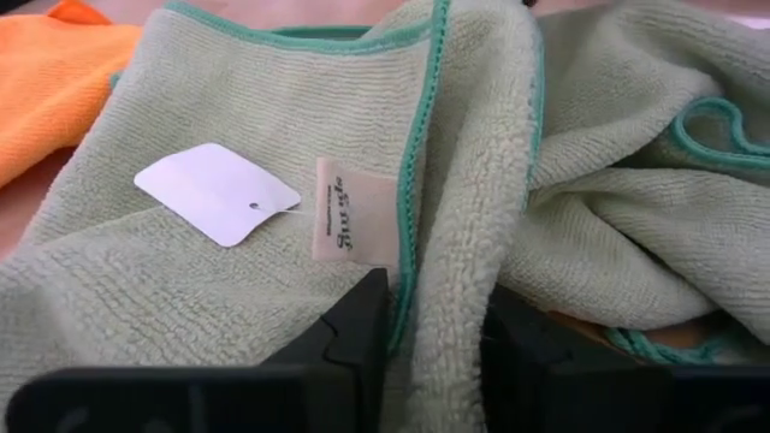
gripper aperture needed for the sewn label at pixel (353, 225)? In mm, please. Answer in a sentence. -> To grasp the sewn label at pixel (353, 225), the gripper must open about 25 mm.
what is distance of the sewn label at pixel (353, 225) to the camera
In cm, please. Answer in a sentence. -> The depth of the sewn label at pixel (353, 225) is 12.3 cm.
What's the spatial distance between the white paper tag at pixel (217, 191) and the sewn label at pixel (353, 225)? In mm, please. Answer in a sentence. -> distance from the white paper tag at pixel (217, 191) to the sewn label at pixel (353, 225) is roughly 51 mm
